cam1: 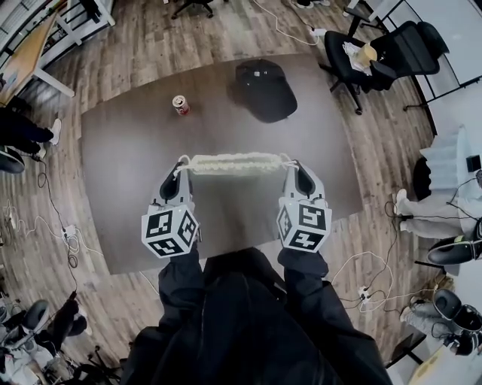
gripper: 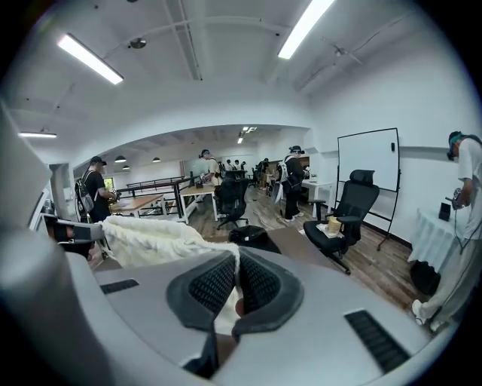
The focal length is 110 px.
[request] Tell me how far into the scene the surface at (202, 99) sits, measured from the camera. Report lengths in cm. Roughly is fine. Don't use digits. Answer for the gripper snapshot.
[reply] two hundred five centimetres
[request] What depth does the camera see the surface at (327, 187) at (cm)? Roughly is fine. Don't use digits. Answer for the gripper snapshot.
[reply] two hundred thirty-nine centimetres
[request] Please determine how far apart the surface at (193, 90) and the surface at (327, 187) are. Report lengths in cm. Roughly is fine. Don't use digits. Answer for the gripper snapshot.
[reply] three hundred ninety centimetres
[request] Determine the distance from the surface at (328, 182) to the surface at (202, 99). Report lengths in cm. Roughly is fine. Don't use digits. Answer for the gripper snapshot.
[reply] three hundred forty-seven centimetres
